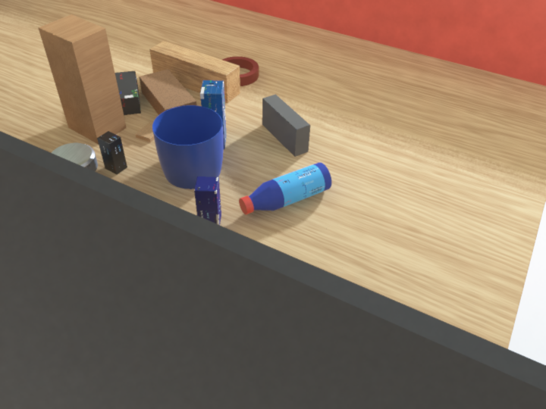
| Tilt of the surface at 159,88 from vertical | 90 deg |
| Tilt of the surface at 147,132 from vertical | 89 deg |
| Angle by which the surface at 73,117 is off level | 90 deg |
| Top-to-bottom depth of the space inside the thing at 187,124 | 10.3 centimeters |
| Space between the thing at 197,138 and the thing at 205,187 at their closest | 6.0 centimeters |
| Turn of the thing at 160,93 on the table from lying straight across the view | 60 deg |
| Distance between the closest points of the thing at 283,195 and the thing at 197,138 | 8.7 centimeters |
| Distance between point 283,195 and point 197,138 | 23.5 centimeters |
